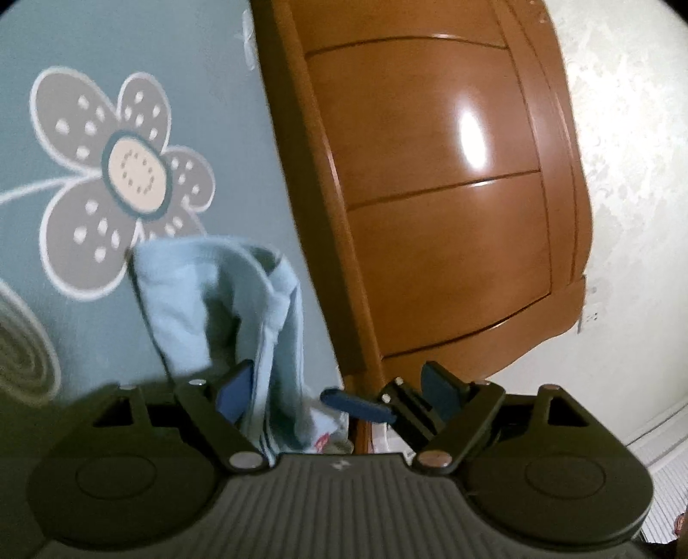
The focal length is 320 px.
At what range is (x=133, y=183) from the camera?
14.8cm

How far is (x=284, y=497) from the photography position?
0.048 m

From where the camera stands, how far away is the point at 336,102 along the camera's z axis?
1.444 feet

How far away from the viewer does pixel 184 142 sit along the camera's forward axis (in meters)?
0.204

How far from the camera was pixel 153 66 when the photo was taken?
15.9 cm

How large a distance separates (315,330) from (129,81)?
1.336 feet

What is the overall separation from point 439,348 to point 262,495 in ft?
1.881

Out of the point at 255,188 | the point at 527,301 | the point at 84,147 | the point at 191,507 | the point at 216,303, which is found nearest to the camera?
the point at 191,507

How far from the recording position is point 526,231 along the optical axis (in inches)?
21.49

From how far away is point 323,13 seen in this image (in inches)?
14.85

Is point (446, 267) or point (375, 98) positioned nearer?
point (375, 98)

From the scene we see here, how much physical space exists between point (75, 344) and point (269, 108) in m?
0.465

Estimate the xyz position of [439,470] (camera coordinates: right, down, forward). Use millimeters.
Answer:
(20, 37, 56)

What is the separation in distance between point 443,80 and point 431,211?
23.3 cm

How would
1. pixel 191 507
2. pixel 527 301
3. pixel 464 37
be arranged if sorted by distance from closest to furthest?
pixel 191 507, pixel 464 37, pixel 527 301

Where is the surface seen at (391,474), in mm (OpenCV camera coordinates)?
(10, 36, 55)

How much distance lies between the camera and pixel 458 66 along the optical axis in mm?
430

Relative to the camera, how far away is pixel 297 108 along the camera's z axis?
1.417 ft

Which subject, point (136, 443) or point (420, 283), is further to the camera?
point (420, 283)

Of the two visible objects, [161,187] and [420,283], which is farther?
[420,283]

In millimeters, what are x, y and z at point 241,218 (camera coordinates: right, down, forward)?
(-93, -67, 291)

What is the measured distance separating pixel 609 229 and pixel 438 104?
662 millimetres

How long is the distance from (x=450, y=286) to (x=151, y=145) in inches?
19.70
